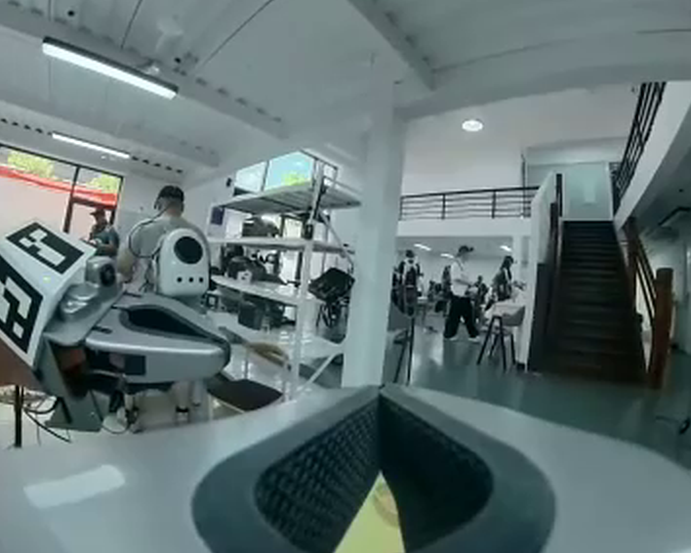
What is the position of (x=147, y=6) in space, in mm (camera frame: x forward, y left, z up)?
(1330, 1407, 1723)

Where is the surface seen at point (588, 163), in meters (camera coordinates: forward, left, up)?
(5.406, -5.892, 2.663)

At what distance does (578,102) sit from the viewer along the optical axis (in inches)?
183.82

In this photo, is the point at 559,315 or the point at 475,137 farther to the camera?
the point at 475,137

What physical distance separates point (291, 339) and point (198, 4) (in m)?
2.524

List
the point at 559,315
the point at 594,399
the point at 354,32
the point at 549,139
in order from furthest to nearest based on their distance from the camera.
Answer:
the point at 549,139 > the point at 559,315 > the point at 594,399 > the point at 354,32

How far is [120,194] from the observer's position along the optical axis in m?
4.585

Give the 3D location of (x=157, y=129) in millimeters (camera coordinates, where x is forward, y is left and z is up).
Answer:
(3403, 2599, 1883)

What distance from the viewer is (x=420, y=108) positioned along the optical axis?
6.553ft

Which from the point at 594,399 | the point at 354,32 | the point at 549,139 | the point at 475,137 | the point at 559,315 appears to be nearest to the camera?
the point at 354,32

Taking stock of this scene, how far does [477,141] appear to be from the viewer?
658.3 cm

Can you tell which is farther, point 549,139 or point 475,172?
point 475,172

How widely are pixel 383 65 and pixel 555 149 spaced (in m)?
6.230

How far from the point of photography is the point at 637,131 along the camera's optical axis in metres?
2.742

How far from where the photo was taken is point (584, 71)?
1.148m

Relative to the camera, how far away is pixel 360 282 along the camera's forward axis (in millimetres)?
2193

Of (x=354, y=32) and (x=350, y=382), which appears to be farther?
(x=350, y=382)

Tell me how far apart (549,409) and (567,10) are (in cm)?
277.8

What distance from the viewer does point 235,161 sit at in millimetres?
3926

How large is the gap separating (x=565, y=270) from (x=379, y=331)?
3.909 m

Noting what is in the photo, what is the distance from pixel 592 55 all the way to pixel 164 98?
12.525ft

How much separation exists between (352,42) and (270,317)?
229.0 cm

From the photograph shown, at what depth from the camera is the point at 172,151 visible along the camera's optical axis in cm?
372.7
